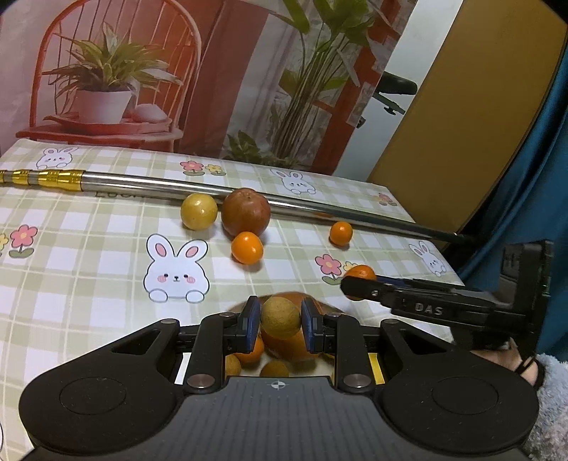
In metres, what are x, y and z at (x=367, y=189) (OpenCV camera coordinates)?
(0.213, -0.117, 0.606)

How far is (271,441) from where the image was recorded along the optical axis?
41 mm

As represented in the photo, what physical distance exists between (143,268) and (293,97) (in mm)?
553

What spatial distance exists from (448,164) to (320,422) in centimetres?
68.6

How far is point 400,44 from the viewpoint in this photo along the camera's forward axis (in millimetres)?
786

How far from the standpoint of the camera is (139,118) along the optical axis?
0.50 m

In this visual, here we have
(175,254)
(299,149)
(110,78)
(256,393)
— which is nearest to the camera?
(256,393)

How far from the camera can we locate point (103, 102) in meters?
0.43

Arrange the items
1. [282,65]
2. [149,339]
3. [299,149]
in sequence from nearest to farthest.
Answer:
[149,339], [282,65], [299,149]

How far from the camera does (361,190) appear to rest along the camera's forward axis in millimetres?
587

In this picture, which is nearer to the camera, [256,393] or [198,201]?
[256,393]

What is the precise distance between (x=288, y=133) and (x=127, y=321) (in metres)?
0.61

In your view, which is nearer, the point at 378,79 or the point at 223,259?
the point at 223,259

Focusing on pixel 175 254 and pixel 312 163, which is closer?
pixel 175 254

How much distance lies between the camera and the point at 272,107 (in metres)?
0.60

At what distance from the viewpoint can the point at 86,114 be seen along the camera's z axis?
1.394 ft

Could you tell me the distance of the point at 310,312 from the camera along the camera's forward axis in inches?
4.54

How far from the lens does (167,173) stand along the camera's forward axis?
37.5 centimetres

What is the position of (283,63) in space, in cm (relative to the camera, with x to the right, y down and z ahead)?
(1.0, -41.1, 52.2)

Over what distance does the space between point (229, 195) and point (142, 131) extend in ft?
1.28

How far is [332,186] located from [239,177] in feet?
0.69

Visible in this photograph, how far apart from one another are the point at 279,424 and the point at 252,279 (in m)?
0.24

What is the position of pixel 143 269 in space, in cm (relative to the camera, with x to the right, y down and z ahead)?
(-13.9, 3.2, 24.3)
